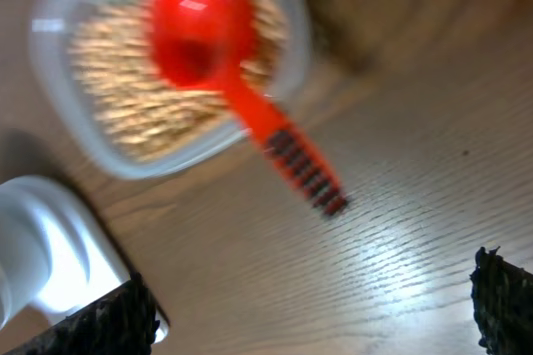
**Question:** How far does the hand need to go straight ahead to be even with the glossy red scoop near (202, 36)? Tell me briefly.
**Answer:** 0.12 metres ahead.

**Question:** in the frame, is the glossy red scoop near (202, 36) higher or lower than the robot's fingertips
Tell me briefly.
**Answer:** In the frame, the glossy red scoop near (202, 36) appears higher than the robot's fingertips.

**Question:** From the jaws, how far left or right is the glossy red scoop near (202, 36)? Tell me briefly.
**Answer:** It's 0.06 metres left.

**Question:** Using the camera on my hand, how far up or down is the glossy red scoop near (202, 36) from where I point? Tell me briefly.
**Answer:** That's 0.07 metres up, gripper frame.

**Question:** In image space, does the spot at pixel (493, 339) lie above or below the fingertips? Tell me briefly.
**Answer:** The spot at pixel (493, 339) appears below the fingertips in the image.

